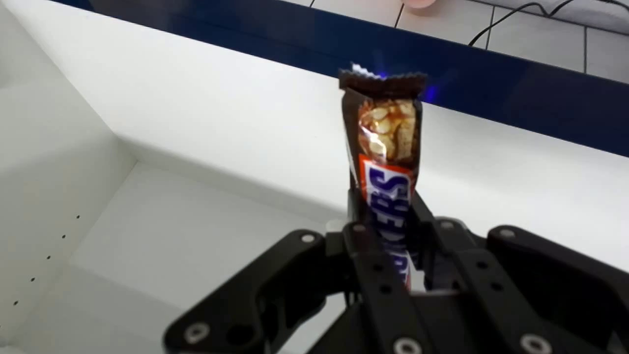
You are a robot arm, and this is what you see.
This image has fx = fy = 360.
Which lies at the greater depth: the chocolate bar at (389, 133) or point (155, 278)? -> point (155, 278)
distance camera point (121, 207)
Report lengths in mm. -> 579
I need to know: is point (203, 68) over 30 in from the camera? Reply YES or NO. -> NO
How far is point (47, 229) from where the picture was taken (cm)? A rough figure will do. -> 48
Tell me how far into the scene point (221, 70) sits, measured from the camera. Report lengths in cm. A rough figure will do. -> 33
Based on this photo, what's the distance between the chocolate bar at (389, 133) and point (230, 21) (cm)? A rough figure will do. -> 24
